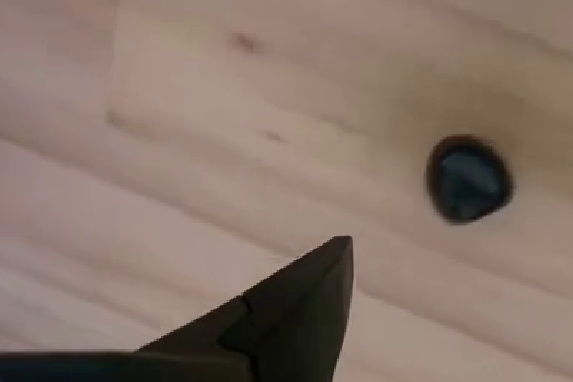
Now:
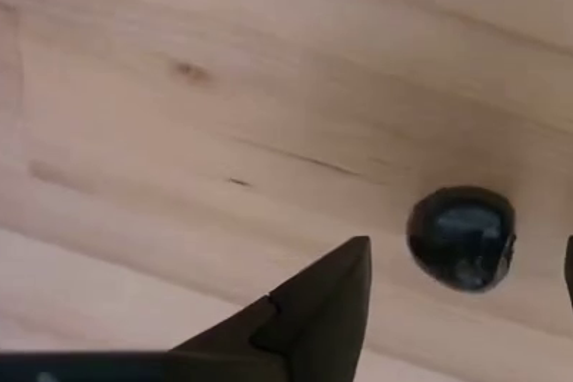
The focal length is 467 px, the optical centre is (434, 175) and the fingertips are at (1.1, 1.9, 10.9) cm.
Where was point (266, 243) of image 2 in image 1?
[293, 192]
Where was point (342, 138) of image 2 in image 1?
[366, 106]
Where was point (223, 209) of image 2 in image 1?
[260, 160]
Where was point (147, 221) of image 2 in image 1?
[197, 167]
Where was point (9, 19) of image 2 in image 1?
out of view
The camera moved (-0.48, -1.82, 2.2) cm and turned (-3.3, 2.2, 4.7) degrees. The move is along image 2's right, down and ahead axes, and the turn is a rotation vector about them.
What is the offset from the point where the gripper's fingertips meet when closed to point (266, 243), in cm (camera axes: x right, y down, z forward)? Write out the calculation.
Same point in image 1: (293, 192)
Lens distortion: small
Without the rotation = (293, 192) rotated by (3.3, -2.2, -4.7) degrees = (274, 178)
Shift in y = 178 - 243 = -65 px
Pixels from centre = 178 - 175 = 3 px
Depth = (focal length × move down - pixels from centre × move ahead) / shift = (467 × (-1.82) - 3 × 2.2) / (-65) = (-849.94 - 6.6) / (-65) = -856.54 / (-65) = 13.2 cm
Right of the camera = (x - centre x) × depth / focal length = (266 - 434) × 13.2 / 467 = -4.7 cm
Down from the camera = (y - centre y) × depth / focal length = (243 - 175) × 13.2 / 467 = 1.9 cm
Offset = (right, down, depth) - fingertips = (-4.7, 1.9, 13.2) - (1.1, 1.9, 10.9) = (-5.8, 0.0, 2.3) cm
Between the fingers? no
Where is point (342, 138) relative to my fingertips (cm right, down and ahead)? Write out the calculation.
Same point in image 1: (366, 106)
Lens distortion: small
Without the rotation = (366, 106) rotated by (3.3, -2.2, -4.7) degrees = (340, 84)
Shift in y = 84 - 138 = -54 px
Pixels from centre = 84 - 175 = -91 px
Depth = (focal length × move down - pixels from centre × move ahead) / shift = (467 × (-1.82) - (-91) × 2.2) / (-54) = (-849.94 - (-200.2)) / (-54) = -649.74 / (-54) = 12.0 cm
Right of the camera = (x - centre x) × depth / focal length = (342 - 434) × 12.0 / 467 = -2.4 cm
Down from the camera = (y - centre y) × depth / focal length = (138 - 175) × 12.0 / 467 = -1.0 cm
Offset = (right, down, depth) - fingertips = (-2.4, -1.0, 12.0) - (1.1, 1.9, 10.9) = (-3.5, -2.9, 1.1) cm
Between the fingers? no
